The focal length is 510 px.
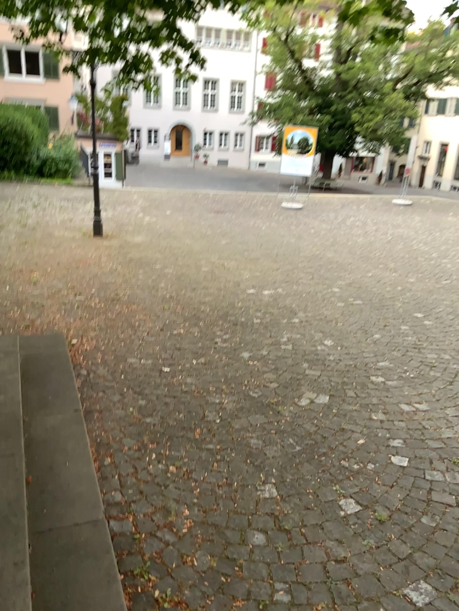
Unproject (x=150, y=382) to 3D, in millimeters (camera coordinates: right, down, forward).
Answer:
(-570, 558, 3631)

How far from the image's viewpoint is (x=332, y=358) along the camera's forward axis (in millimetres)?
4207

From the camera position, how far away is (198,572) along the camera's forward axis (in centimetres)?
204

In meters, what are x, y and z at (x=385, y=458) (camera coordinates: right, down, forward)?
(0.86, 0.86, 2.84)

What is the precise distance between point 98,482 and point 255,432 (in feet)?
3.25

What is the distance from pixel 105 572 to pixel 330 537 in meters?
0.98

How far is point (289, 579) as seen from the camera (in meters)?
2.04

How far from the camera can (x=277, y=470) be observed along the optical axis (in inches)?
107

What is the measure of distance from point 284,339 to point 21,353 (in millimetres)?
2204

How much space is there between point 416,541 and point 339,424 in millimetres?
979

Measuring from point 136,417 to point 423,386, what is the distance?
207 centimetres

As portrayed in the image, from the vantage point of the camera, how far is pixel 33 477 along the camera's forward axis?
95.1 inches

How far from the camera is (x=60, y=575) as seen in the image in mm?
1908

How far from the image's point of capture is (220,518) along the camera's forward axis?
2.36 meters

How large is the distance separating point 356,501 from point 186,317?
9.25ft

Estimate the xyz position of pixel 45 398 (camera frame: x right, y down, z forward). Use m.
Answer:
(-1.12, 0.57, 3.07)

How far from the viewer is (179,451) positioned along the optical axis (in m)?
2.84

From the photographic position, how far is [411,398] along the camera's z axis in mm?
3535
